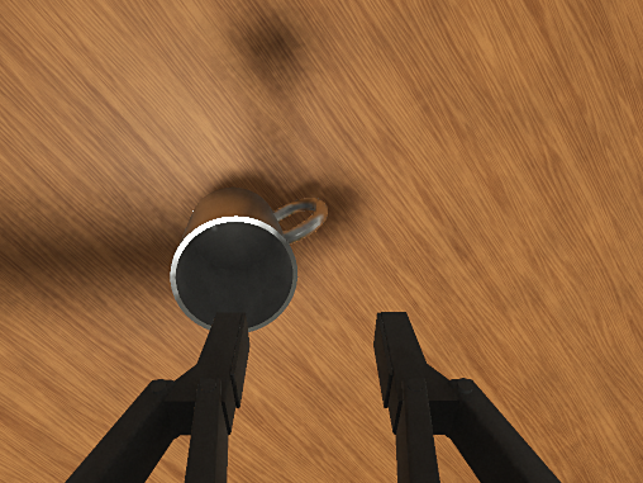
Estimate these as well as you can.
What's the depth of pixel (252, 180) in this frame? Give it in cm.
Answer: 34.2 cm
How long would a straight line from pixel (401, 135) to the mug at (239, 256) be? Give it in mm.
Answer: 178 mm
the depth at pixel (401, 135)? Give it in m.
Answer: 0.360 m
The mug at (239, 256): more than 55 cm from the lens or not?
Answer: No
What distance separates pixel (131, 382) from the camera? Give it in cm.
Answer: 36.8 cm
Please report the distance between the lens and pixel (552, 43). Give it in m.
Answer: 0.367 m
